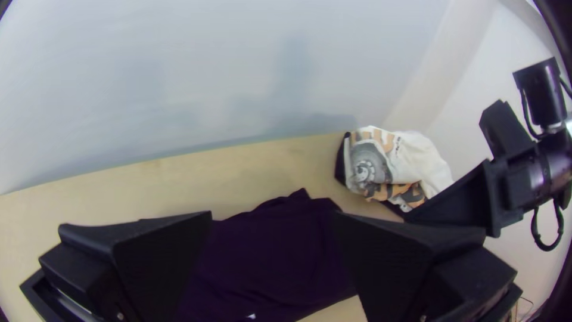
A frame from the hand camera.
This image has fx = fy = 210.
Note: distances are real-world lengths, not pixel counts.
Query: Please give distance of the spot at (377, 67) from the spot at (289, 145).
Result: 14.7 inches.
Query: Please give distance of the spot at (206, 186) from the spot at (205, 117).
Result: 5.6 inches.
Query: Please give distance of the spot at (258, 63) from the spot at (341, 82).
Result: 10.1 inches.
Query: camera to the spot at (289, 145) distance pls
Result: 18.7 inches.
